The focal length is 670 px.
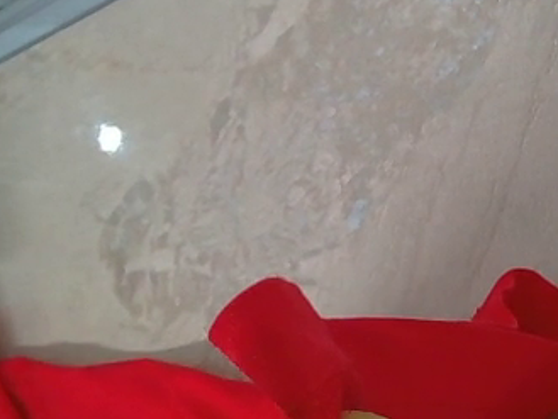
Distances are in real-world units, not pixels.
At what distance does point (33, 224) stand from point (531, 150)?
327 mm

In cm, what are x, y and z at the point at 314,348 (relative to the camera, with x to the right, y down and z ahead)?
(0.5, 1.9, 9.3)

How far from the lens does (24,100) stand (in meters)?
0.466

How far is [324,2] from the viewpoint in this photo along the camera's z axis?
304 mm

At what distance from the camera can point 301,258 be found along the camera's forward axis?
29.9 centimetres

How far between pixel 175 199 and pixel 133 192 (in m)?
0.035

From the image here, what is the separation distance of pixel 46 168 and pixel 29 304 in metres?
0.087

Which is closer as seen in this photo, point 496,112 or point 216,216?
point 496,112

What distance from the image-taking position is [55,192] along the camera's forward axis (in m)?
0.431

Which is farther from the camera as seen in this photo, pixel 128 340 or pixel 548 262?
pixel 128 340

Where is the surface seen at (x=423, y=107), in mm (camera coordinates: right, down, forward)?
(58, -41, 266)

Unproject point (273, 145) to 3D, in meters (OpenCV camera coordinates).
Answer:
(-0.002, -0.030, 0.316)

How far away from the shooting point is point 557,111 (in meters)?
0.230

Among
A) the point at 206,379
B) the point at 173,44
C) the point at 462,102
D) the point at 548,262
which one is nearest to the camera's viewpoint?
the point at 548,262

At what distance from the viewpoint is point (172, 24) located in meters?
0.373

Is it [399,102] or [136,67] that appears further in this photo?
[136,67]

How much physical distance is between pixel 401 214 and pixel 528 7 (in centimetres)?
9.2

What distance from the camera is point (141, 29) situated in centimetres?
39.0

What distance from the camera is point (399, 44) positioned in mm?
276

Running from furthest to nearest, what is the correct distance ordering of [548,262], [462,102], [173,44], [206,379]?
[173,44] → [206,379] → [462,102] → [548,262]

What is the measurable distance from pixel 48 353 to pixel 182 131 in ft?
0.552

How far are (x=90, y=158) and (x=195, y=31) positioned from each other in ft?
0.349

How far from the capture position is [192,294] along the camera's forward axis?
342 millimetres
